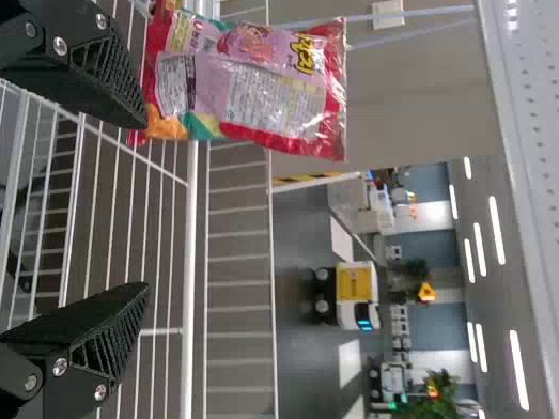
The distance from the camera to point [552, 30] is 41 cm.
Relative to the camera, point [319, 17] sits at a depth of 171 cm.
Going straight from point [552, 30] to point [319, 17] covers 144 cm.
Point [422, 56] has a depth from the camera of 152 cm.
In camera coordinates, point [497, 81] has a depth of 42 cm.
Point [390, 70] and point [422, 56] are 13 cm apart.
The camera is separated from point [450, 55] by 149 cm.
